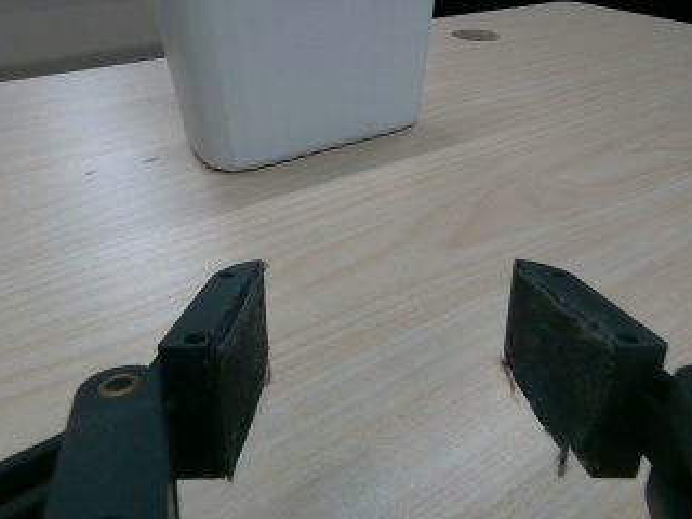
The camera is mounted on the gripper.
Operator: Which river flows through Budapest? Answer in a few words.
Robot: The Danube
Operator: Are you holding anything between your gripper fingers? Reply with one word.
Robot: No
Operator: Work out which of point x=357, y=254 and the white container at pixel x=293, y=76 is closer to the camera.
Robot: Point x=357, y=254.
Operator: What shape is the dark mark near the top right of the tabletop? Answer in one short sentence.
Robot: It is round, looking like an oval from this angle.
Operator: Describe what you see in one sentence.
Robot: My two dark gripper fingers are open above a light wood-grain surface, with the lower part of a smooth white object standing behind them.
